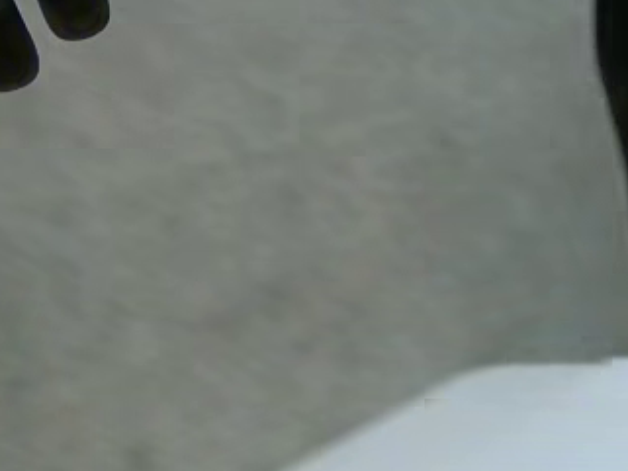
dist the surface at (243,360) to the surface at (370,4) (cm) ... 44.4
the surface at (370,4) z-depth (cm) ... 89.8
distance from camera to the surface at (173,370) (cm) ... 68.0
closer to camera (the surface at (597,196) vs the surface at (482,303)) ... surface at (482,303)
